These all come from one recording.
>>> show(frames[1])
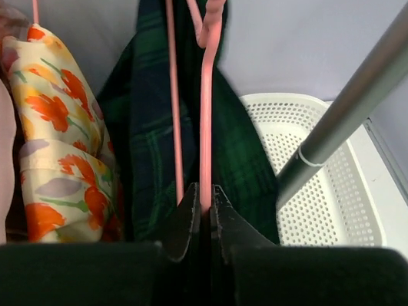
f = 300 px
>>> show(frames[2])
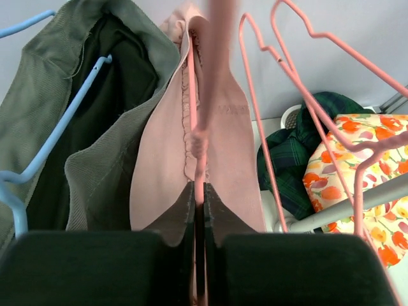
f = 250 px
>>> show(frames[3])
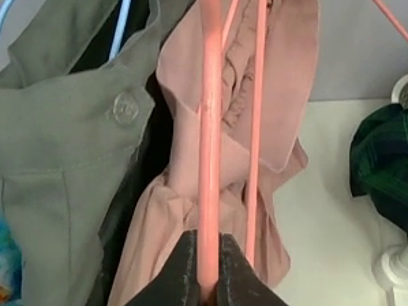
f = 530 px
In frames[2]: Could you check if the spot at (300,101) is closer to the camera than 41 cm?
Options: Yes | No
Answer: No
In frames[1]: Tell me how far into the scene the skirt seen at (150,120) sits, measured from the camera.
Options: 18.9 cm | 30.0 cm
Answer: 18.9 cm
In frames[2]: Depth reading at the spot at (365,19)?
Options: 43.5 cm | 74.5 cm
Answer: 43.5 cm
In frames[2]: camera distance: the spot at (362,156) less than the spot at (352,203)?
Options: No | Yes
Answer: No
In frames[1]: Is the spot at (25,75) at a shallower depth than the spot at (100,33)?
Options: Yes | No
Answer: Yes
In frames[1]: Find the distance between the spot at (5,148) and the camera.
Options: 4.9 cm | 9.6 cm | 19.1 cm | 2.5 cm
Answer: 19.1 cm
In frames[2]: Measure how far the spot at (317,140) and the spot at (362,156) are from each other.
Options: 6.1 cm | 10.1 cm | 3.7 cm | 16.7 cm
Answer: 10.1 cm
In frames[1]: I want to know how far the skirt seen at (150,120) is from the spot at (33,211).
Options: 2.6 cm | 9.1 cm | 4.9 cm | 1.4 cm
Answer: 9.1 cm
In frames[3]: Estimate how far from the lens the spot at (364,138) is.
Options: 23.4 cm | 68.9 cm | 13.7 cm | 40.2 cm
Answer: 68.9 cm
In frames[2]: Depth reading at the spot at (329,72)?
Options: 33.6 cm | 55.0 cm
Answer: 55.0 cm
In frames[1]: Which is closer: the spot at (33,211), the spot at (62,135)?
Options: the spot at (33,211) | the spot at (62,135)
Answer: the spot at (33,211)
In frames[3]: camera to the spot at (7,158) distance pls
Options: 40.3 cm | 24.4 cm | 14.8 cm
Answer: 24.4 cm
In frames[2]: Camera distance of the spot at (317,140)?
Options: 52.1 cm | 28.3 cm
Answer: 52.1 cm
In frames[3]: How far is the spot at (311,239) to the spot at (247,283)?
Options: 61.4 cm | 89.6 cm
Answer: 61.4 cm
